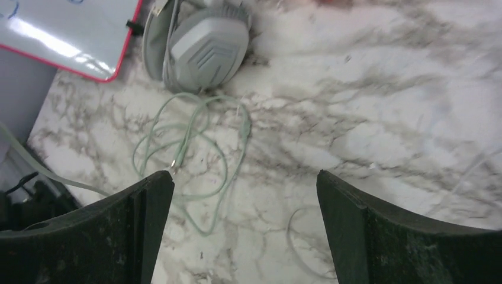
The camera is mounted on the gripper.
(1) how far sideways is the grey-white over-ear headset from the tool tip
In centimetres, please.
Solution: 6.4 left
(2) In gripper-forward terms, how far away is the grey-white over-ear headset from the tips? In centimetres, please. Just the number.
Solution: 20.2
